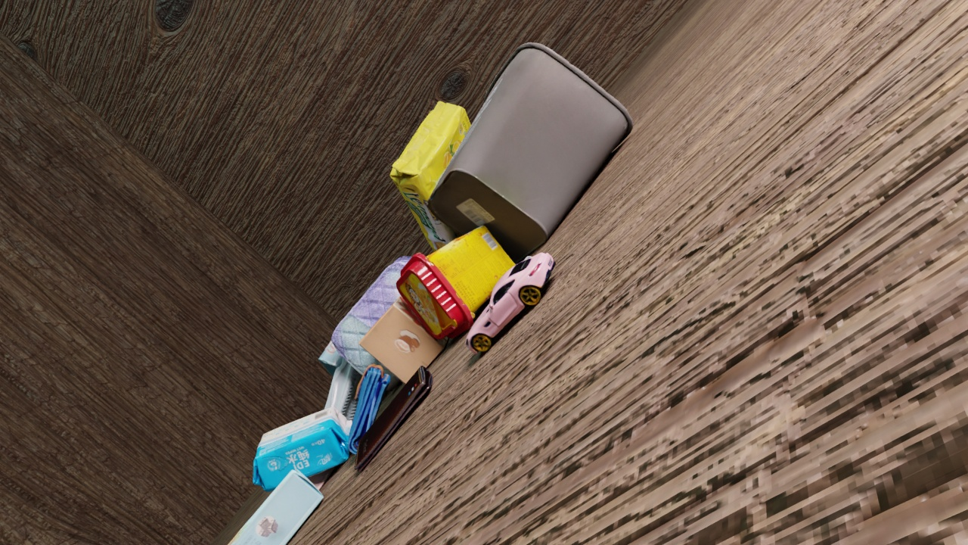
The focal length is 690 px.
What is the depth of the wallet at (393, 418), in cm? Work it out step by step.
Edges: (430, 373), (356, 460)
Physical size ≈ 13.1 cm
Size in pixels = √((430 - 356)² + (460 - 373)²) = 114 px
Depth = focal length · physical size / size in pixels = 690 · 13.1 / 114 = 79.3 cm
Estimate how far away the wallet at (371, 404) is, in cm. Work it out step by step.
Edges: (381, 367), (348, 450)
Physical size ≈ 11.8 cm
Size in pixels = √((381 - 348)² + (450 - 367)²) = 89 px
Depth = focal length · physical size / size in pixels = 690 · 11.8 / 89 = 91.5 cm
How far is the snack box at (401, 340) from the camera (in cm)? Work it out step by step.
Edges: (378, 319), (428, 365)
Physical size ≈ 9.6 cm
Size in pixels = √((428 - 378)² + (365 - 319)²) = 68 px
Depth = focal length · physical size / size in pixels = 690 · 9.6 / 68 = 97.4 cm
